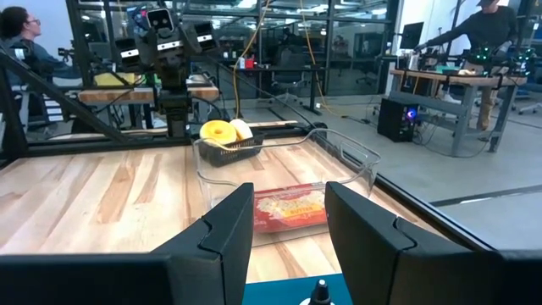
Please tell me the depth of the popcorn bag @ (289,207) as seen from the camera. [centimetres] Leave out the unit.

41.0

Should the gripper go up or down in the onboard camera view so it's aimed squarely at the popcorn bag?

down

